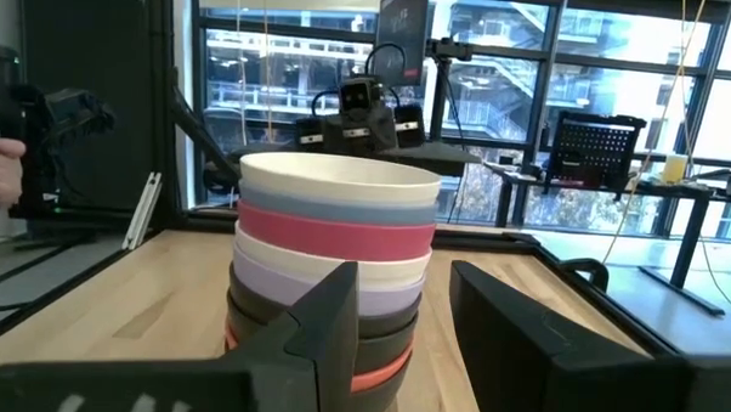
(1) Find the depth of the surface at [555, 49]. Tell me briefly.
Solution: It's about 12.0 feet away.
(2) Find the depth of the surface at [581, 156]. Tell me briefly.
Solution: It's about 7.8 feet away.
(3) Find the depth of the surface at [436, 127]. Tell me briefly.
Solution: It's about 5.4 feet away.
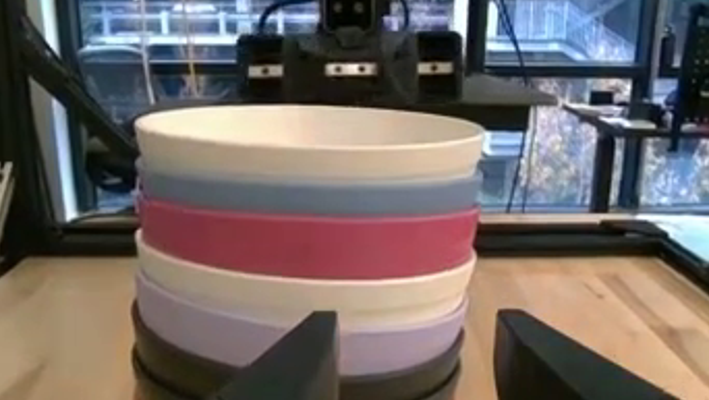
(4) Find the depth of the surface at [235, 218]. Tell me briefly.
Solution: It's about 0.7 feet away.
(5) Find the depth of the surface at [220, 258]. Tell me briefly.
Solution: It's about 0.8 feet away.
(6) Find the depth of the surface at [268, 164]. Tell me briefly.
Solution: It's about 0.7 feet away.
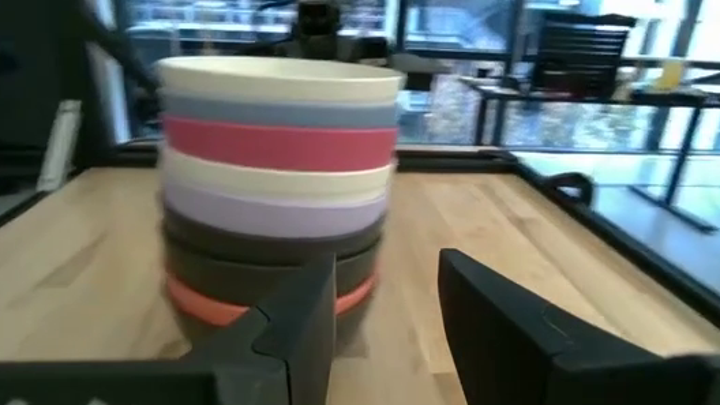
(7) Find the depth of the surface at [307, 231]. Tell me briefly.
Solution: It's about 0.8 feet away.
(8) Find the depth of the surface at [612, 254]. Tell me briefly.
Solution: It's about 1.8 feet away.
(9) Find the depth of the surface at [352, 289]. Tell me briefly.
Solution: It's about 0.8 feet away.
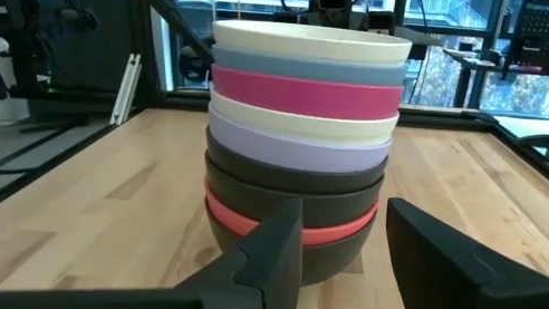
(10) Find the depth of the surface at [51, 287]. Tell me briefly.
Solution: It's about 1.1 feet away.
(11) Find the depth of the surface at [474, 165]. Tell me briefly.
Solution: It's about 1.9 feet away.
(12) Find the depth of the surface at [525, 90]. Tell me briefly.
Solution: It's about 10.9 feet away.
